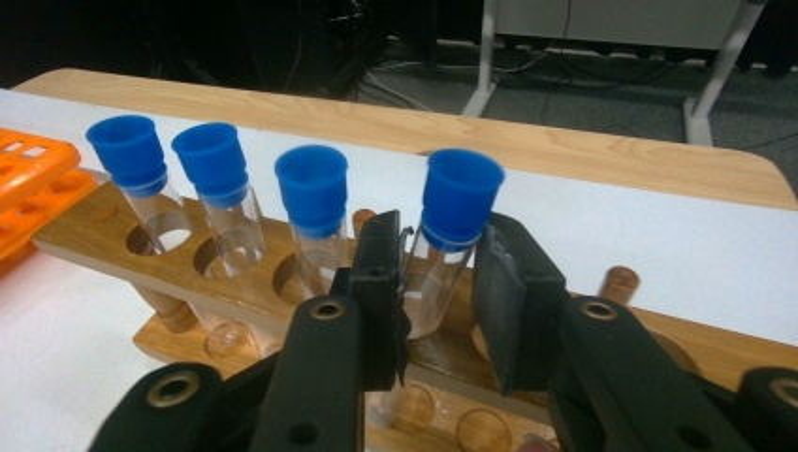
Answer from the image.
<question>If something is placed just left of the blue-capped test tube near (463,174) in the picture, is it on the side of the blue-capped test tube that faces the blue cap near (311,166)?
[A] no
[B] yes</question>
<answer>B</answer>
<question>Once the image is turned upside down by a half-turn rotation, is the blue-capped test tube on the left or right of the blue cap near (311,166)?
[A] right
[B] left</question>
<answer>B</answer>
